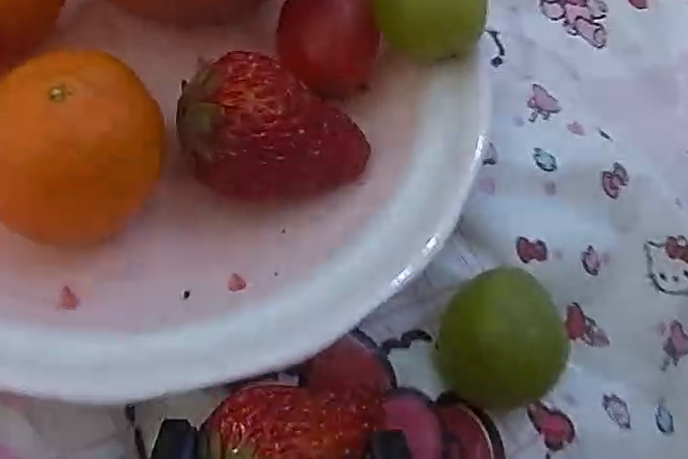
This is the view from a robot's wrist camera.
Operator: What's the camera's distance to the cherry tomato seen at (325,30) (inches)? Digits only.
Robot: 6.1
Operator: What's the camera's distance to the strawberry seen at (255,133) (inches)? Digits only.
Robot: 5.4
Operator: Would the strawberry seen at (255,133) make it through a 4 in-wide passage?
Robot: yes
